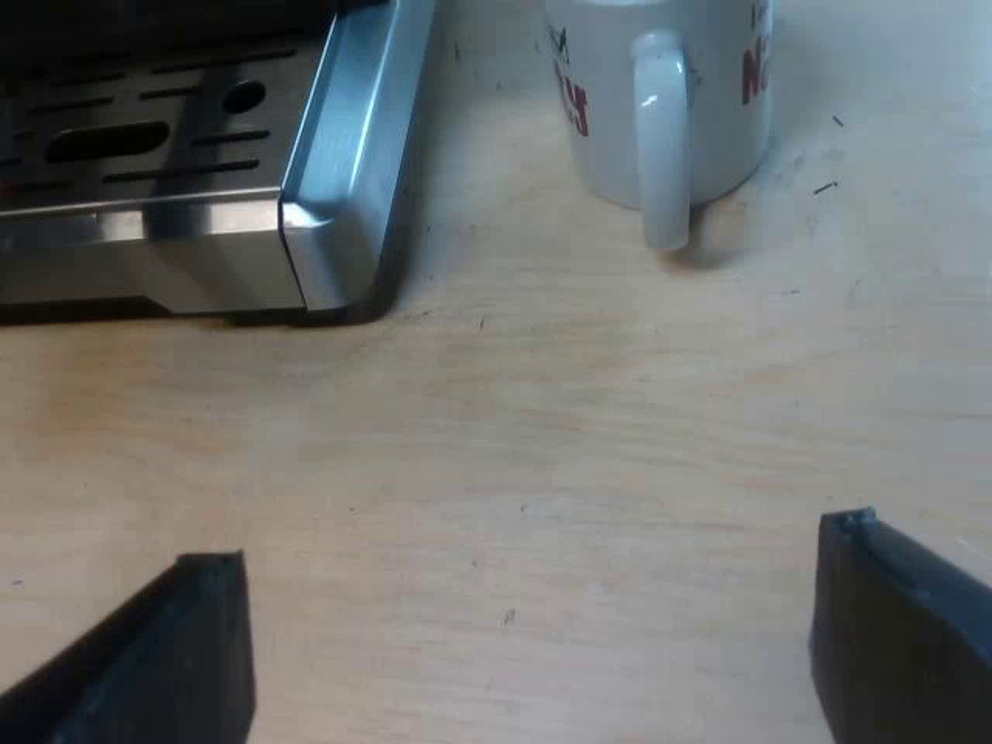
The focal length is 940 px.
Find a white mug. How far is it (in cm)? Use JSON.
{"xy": [659, 93], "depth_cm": 29.6}
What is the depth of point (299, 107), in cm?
36.7
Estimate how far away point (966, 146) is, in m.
0.362
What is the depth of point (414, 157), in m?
0.423
